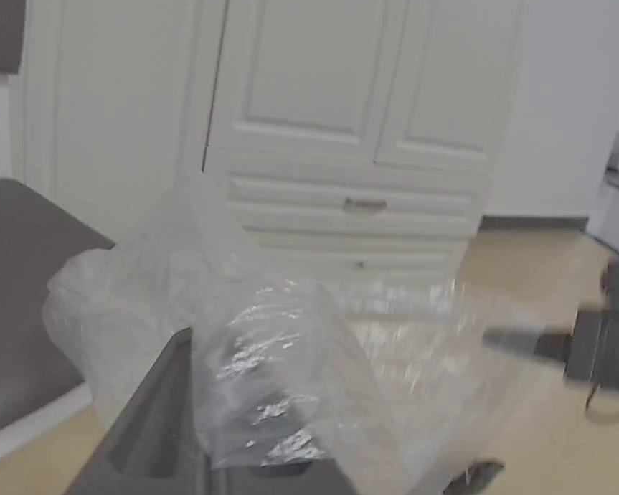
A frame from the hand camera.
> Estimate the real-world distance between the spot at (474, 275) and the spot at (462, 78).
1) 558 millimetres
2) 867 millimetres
2)
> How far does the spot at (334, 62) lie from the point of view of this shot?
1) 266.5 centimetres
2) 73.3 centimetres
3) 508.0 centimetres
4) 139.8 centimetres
2)
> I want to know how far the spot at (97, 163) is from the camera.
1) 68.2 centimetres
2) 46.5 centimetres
1)
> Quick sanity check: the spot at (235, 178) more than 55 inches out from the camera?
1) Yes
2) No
2)
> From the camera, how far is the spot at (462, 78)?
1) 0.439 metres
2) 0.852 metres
2)
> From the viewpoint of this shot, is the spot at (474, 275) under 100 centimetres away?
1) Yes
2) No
2)
